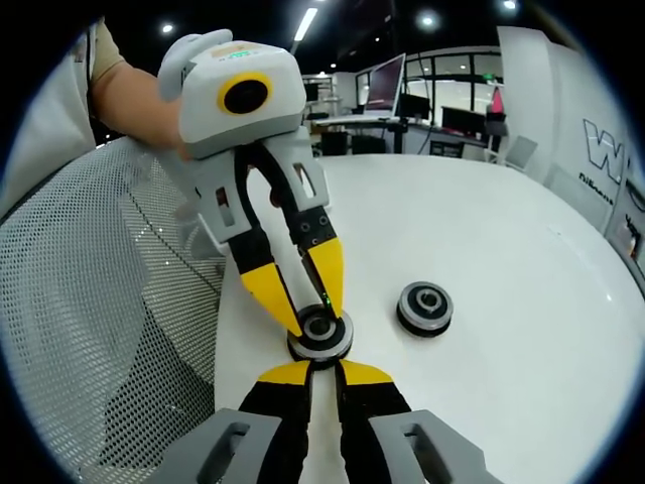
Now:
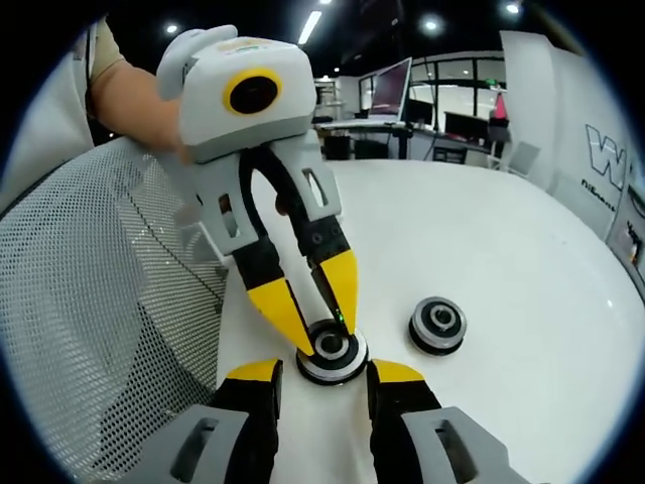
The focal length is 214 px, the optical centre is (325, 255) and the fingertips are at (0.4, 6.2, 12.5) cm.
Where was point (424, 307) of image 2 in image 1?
[411, 290]
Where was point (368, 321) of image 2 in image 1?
[356, 304]
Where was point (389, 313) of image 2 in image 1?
[377, 297]
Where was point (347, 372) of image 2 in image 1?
[334, 353]
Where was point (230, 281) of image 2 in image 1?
[226, 273]
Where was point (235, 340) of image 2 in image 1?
[232, 331]
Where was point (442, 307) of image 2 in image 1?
[428, 290]
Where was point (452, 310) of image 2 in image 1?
[438, 293]
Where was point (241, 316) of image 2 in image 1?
[237, 307]
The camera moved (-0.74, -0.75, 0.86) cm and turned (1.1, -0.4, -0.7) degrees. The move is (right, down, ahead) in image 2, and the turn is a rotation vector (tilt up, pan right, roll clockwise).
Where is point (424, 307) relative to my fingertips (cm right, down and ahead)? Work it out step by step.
Same point in image 1: (411, 290)
Lens distortion: too large to triangulate
Estimated depth ≈ 13.8 cm
Right of the camera ≈ 7.1 cm
Down from the camera ≈ 3.7 cm
Offset = (right, down, depth) − fingertips = (7.1, 3.7, 13.8) − (0.4, 6.2, 12.5) = (6.7, -2.5, 1.3) cm
Would closing now pinch that exact spot? no
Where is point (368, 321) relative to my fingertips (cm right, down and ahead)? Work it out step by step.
Same point in image 1: (356, 304)
Lens distortion: too large to triangulate
Estimated depth ≈ 15.3 cm
Right of the camera ≈ 3.2 cm
Down from the camera ≈ 5.0 cm
Offset = (right, down, depth) − fingertips = (3.2, 5.0, 15.3) − (0.4, 6.2, 12.5) = (2.8, -1.2, 2.8) cm
Would closing now pinch that exact spot? no
